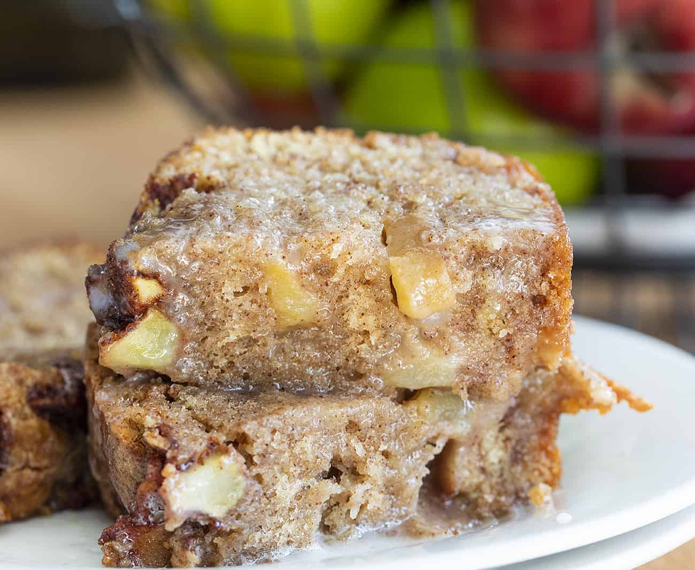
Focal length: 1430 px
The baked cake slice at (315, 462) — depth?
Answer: Around 28.4 centimetres
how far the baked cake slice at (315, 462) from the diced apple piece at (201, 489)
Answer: Around 2.5 centimetres
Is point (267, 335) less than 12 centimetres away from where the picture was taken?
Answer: No
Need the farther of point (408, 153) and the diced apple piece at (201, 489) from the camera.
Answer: Point (408, 153)
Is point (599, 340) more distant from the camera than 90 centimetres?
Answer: No
